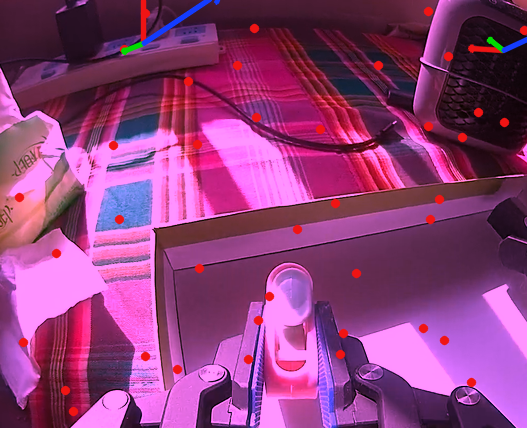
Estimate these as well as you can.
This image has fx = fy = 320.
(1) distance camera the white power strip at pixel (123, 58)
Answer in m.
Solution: 0.27 m.
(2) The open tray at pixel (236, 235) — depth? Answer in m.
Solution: 0.14 m.
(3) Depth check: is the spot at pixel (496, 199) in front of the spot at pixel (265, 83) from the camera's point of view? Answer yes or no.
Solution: Yes.
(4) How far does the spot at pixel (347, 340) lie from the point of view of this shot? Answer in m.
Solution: 0.09 m.
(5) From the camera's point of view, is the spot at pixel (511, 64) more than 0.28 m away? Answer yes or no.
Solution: No.
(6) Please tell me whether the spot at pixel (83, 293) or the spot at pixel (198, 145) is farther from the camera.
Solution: The spot at pixel (198, 145).
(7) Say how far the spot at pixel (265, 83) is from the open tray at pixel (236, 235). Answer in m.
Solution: 0.19 m.
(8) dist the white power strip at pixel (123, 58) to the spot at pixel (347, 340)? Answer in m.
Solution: 0.32 m.
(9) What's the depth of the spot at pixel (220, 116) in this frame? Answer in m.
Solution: 0.24 m.
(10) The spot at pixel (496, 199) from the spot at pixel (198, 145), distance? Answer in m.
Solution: 0.21 m.
